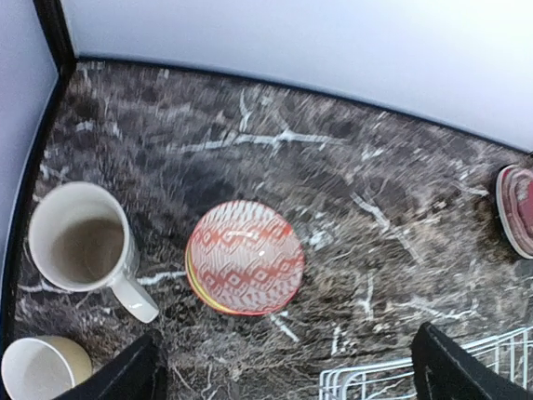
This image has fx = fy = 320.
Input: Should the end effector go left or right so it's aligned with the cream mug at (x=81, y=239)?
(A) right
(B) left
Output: (B) left
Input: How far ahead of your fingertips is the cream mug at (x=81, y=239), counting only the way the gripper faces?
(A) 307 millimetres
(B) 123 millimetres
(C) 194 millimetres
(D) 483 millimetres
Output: (C) 194 millimetres
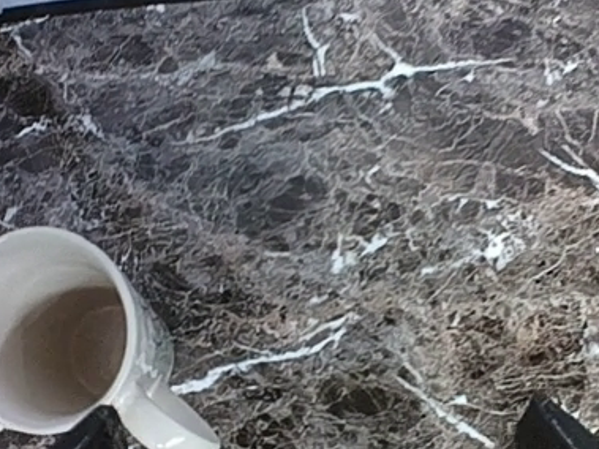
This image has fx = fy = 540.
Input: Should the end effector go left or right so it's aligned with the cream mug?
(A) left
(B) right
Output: (A) left
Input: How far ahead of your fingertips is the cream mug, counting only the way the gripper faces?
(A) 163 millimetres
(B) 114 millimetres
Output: (A) 163 millimetres
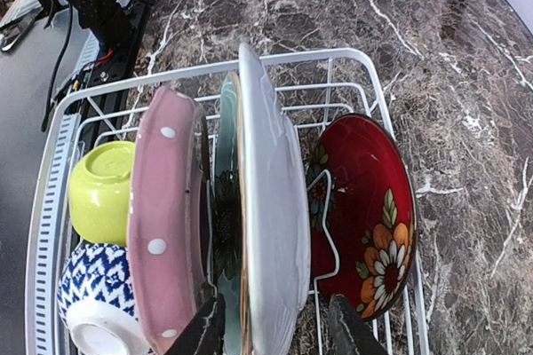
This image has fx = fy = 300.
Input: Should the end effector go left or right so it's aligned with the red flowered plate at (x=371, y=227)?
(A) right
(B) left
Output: (A) right
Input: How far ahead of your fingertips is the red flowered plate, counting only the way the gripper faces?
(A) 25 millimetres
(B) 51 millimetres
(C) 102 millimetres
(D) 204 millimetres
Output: (C) 102 millimetres
